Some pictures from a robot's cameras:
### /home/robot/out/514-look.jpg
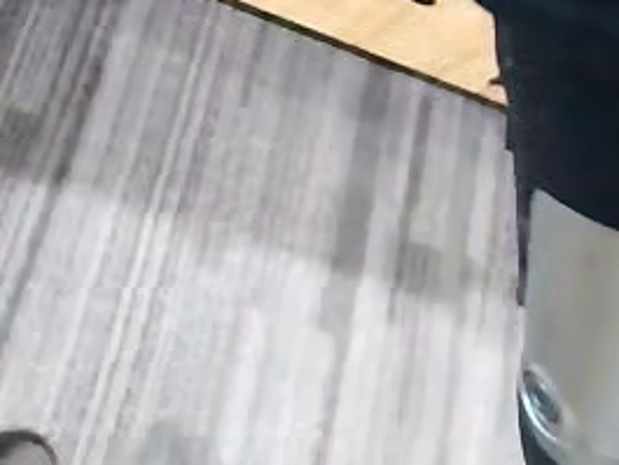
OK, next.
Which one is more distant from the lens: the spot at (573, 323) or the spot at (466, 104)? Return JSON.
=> {"value": "spot at (466, 104)"}
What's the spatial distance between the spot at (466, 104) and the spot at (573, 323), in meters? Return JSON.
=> {"value_m": 0.688}
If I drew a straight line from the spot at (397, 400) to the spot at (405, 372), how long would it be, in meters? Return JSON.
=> {"value_m": 0.026}
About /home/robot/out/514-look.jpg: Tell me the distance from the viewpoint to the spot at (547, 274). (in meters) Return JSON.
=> {"value_m": 0.088}
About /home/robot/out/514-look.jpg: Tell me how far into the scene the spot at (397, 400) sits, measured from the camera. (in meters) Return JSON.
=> {"value_m": 0.689}
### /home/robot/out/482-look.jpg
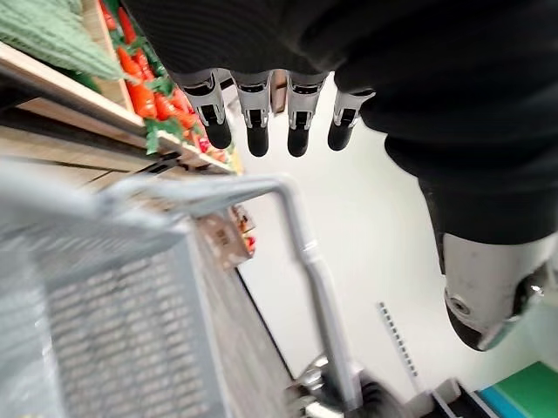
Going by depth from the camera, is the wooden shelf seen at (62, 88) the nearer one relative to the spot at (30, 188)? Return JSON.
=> {"value": false}
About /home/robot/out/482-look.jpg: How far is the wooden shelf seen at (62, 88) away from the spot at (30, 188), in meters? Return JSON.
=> {"value_m": 0.262}
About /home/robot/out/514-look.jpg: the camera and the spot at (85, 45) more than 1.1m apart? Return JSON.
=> {"value": false}
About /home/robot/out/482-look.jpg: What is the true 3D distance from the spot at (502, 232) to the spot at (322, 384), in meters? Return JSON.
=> {"value_m": 0.218}
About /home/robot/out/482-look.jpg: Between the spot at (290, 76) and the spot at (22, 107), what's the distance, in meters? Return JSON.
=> {"value_m": 0.393}
